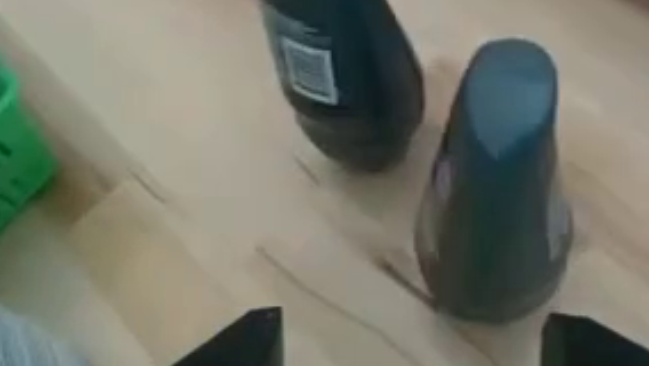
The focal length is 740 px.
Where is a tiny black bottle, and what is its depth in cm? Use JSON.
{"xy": [337, 37], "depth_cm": 20.0}
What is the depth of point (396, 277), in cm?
25.4
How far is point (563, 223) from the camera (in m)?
0.187
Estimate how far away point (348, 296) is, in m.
0.255
